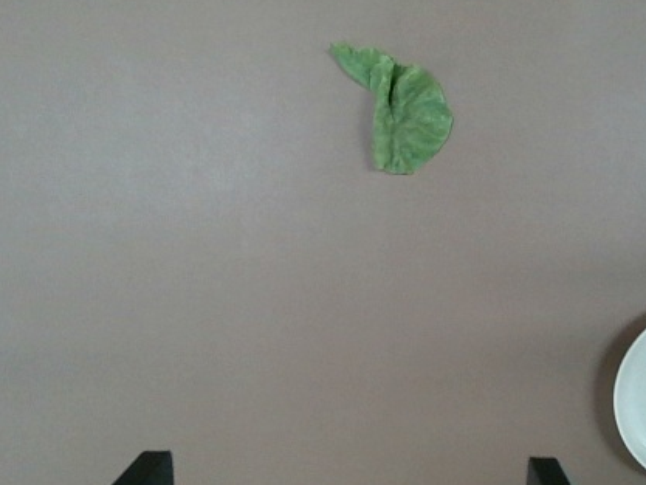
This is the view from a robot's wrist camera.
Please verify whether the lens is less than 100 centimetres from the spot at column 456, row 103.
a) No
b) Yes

b

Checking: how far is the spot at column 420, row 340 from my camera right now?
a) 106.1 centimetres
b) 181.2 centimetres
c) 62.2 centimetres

c

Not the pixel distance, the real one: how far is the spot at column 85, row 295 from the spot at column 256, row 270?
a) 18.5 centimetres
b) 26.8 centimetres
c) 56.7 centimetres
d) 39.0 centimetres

a

